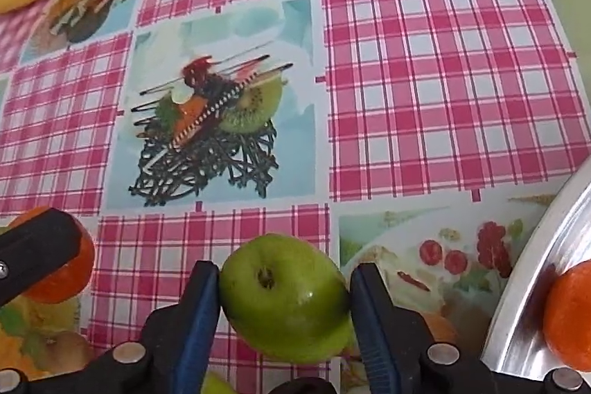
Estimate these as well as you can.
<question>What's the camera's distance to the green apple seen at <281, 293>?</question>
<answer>about 10.9 cm</answer>
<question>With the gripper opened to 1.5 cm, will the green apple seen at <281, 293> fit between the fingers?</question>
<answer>no</answer>
